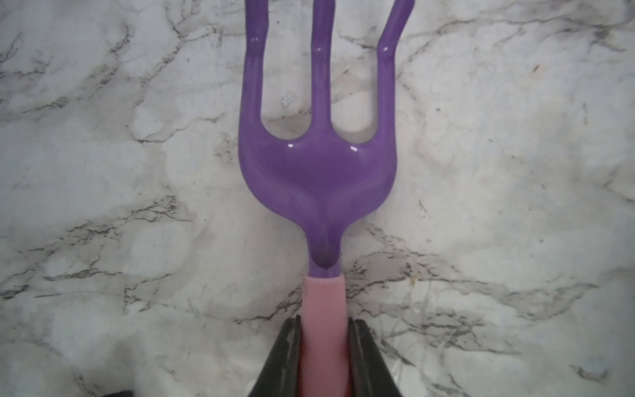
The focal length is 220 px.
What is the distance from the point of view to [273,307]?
10.6cm

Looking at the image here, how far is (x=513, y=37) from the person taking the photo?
107 millimetres

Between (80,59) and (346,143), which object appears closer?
(346,143)

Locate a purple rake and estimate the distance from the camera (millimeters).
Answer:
(318, 171), 104 millimeters

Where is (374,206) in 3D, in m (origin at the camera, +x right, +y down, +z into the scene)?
(0.025, 0.002, 0.104)

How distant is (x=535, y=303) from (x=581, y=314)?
18mm

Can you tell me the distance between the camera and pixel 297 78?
4.56 inches

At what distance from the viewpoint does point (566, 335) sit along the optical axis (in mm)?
93

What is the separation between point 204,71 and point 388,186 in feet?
0.377

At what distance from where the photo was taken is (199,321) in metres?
0.109

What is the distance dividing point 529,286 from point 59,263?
0.769ft

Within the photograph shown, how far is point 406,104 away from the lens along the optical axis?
0.109 meters

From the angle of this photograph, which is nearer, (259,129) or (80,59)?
(259,129)

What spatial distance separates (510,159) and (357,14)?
10.1 cm

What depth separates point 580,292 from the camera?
9.4 centimetres

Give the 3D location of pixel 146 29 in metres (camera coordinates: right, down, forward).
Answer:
(-0.102, -0.094, 0.129)

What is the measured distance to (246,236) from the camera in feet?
0.363
